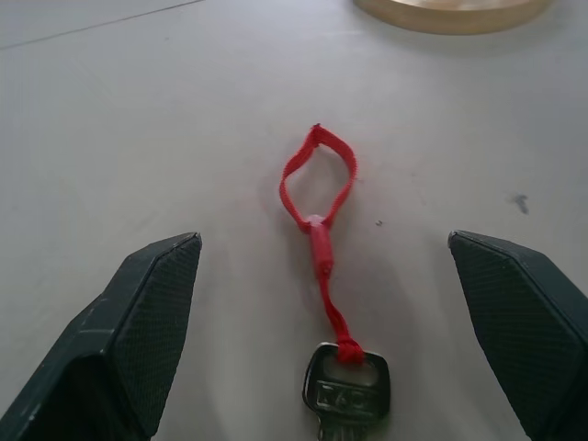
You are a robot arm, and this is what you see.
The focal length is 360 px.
The depth at the point at <353, 271> is 4 in.
Measured from the camera, the farther of the point at <471, 284> and the point at <341, 132> is the point at <341, 132>.
The estimated depth of the point at <46, 266> from the camera is 5 in.
The camera is separated from the point at <179, 329> by 3 in.
In camera coordinates, the point at <338, 360> has a depth of 4 in.
